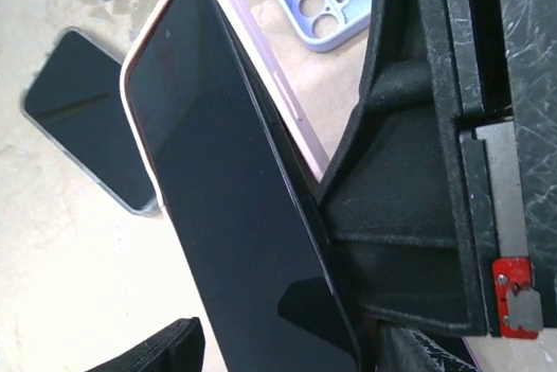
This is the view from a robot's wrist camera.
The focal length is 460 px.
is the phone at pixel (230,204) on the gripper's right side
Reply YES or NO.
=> NO
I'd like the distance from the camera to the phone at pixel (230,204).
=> 6.1 inches
